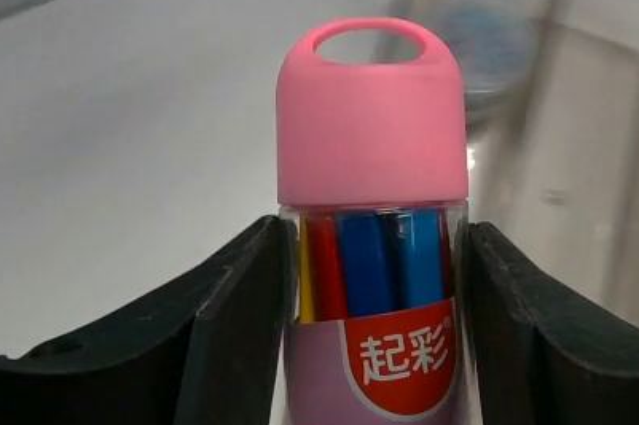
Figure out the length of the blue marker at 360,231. 2.0 cm
